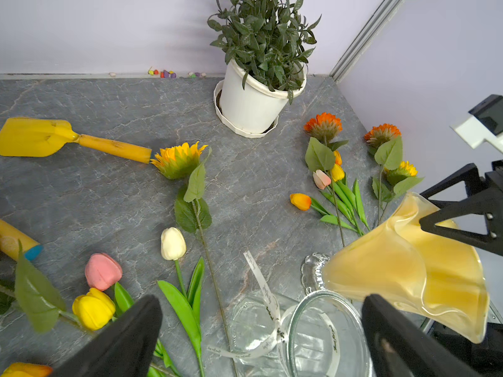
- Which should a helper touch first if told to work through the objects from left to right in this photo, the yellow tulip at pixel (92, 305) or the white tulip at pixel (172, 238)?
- The yellow tulip
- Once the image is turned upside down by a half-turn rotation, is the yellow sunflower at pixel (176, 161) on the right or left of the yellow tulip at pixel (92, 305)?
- Left
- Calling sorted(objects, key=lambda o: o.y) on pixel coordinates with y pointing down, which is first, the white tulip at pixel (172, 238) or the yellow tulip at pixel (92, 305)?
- The white tulip
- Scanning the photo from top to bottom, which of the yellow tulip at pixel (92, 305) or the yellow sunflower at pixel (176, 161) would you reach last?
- The yellow tulip
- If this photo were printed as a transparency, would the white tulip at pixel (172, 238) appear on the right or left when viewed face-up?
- Left
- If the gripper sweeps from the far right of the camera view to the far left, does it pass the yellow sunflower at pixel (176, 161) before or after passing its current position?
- After
